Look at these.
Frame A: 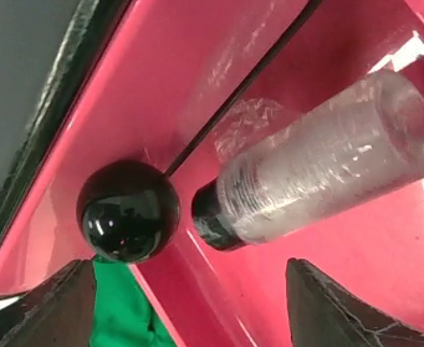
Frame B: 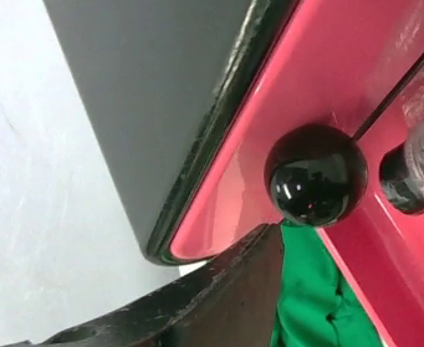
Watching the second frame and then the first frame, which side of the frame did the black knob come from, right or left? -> right
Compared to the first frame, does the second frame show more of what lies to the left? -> yes
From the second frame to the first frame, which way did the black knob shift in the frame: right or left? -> left
